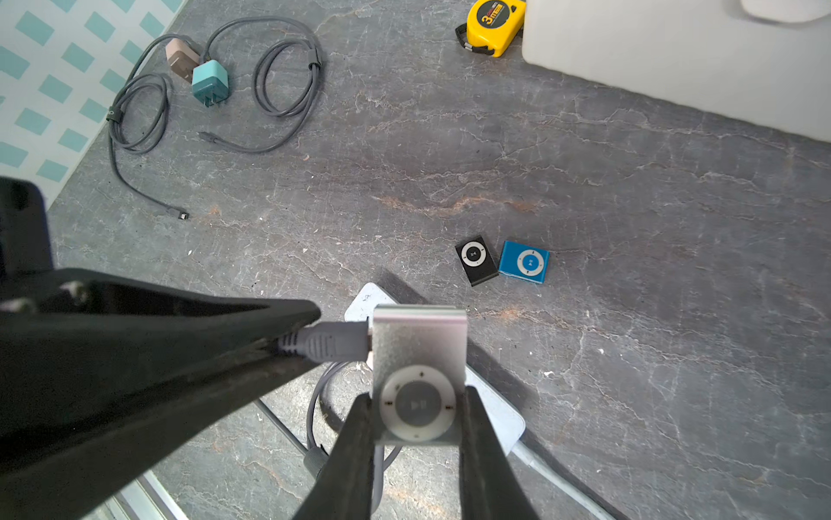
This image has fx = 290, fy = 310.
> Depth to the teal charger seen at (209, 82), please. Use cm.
40.1 cm
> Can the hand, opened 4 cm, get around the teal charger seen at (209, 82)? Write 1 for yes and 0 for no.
0
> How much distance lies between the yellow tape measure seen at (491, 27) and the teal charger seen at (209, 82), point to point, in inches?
14.8 in
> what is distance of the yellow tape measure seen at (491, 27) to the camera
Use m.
0.313 m
